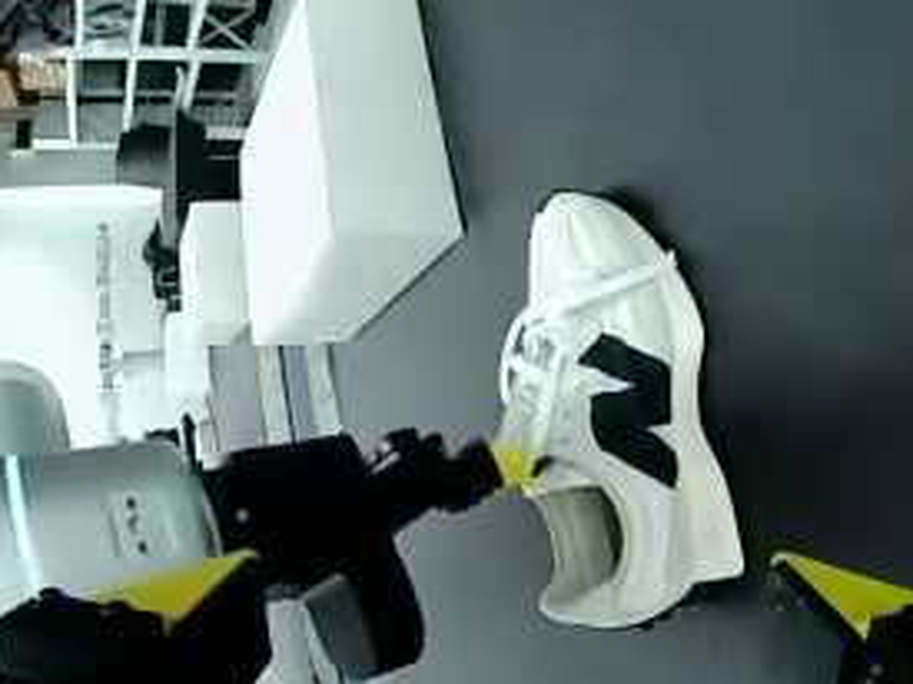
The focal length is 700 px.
which way does the white shoebox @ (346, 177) move in the image to get to the shoe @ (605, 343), up or down?
Down
Quick one: the shoe narrower than 250 mm? Yes or no?
Yes
Relative position in the image: is the shoe right or left of the white shoebox?
Right
In terms of distance from the camera, is the shoe closer or farther than the white shoebox?
Closer
